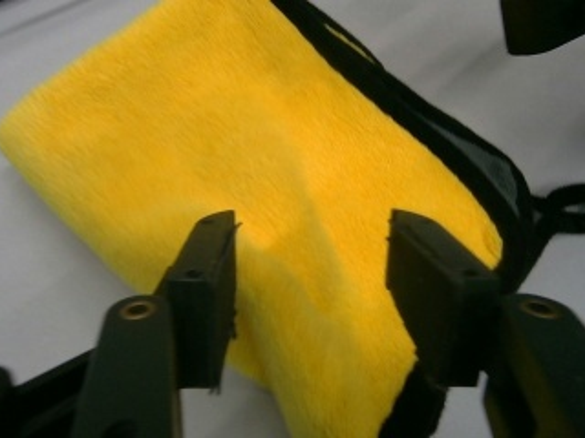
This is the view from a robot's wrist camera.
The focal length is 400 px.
**Question:** I'd like to know the distance between the yellow cloth at (249, 137) and the spot at pixel (441, 172). A rough figure will do.
**Answer:** roughly 9cm

**Question:** If you measured straight from the spot at pixel (450, 380) to the spot at pixel (410, 411) with a ruler, what would you get? A rough figure will do.
**Answer:** Around 7cm, point to point.

**Question:** what depth is the spot at pixel (366, 406) at
A rough figure will do.
**Answer:** I'd say 12cm.

**Question:** Estimate the distance between the camera and the yellow cloth at (249, 137). A rough figure will do.
**Answer:** Roughly 17cm.

**Question:** Based on this photo, what's the distance between the spot at pixel (223, 391) and the spot at pixel (271, 205)? A rough figure will do.
**Answer:** approx 7cm

